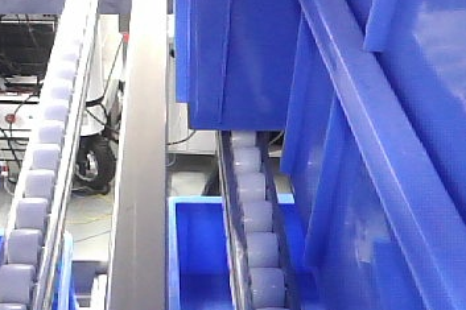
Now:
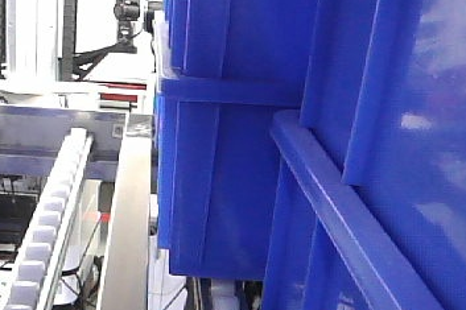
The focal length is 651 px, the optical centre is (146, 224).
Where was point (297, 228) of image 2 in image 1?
[318, 87]
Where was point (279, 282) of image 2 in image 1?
[300, 137]
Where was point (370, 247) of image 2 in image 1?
[386, 133]
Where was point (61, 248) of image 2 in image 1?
[79, 103]
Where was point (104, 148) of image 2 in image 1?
out of view
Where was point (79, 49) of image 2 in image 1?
out of view
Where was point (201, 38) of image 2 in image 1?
out of view
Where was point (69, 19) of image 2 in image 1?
out of view
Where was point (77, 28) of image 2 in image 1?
out of view
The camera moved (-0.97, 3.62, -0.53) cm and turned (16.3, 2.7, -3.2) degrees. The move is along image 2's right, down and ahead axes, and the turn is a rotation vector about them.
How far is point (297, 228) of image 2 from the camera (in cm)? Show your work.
Match in image 1: (318, 87)
Lens distortion: small
Corrected for the turn = (318, 87) rotated by (-16.3, -2.7, 3.2) degrees = (285, 283)
Disparity in y = 283 − 228 = 55 px
Pixels from centre = 283 − 224 = 59 px
Depth = (focal length × move down − pixels from centre × move ahead) ÷ disparity = (651 × 3.62 − 59 × (-0.53)) ÷ 55 = (2356.62 − (-31.27)) ÷ 55 = 2387.89 ÷ 55 = 43.4 cm
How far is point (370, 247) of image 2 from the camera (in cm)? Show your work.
Match in image 1: (386, 133)
Lens distortion: small
Corrected for the turn = (386, 133) rotated by (-16.3, -2.7, 3.2) degrees = (352, 332)
Disparity in y = 332 − 247 = 85 px
Pixels from centre = 332 − 224 = 108 px
Depth = (focal length × move down − pixels from centre × move ahead) ÷ disparity = (651 × 3.62 − 108 × (-0.53)) ÷ 85 = (2356.62 − (-57.24)) ÷ 85 = 2413.86 ÷ 85 = 28.4 cm
